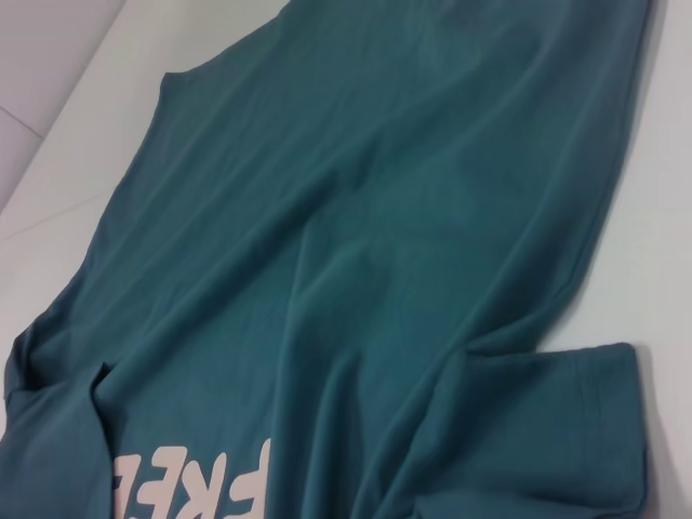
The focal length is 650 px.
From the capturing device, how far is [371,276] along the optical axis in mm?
340

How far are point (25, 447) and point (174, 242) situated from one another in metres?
0.177

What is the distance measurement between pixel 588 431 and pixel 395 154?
8.14 inches

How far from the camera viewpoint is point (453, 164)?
0.346m

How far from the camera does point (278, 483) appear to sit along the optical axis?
0.979 ft

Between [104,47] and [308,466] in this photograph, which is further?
[104,47]

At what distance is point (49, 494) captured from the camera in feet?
1.364

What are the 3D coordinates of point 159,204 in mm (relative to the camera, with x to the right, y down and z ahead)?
(-167, -50, 568)

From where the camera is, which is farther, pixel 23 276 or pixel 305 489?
pixel 23 276

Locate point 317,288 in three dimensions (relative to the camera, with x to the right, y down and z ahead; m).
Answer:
(-0.019, 0.014, 0.364)

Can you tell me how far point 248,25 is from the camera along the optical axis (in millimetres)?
689

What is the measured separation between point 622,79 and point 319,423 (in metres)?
0.211

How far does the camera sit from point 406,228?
1.126 ft

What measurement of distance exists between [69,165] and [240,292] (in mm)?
530

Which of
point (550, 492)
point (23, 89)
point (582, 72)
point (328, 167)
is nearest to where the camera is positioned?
point (550, 492)

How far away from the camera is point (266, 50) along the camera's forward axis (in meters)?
0.600

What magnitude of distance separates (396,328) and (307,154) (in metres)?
0.187

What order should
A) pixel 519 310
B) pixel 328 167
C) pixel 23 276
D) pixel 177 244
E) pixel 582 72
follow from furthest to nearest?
pixel 23 276
pixel 177 244
pixel 328 167
pixel 582 72
pixel 519 310

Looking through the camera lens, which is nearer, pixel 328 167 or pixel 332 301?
pixel 332 301

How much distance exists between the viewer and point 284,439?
313 mm

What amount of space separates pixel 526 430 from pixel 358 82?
0.298m

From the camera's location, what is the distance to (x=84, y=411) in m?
0.438

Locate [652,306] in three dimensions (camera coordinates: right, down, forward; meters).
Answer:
(0.110, 0.016, 0.241)
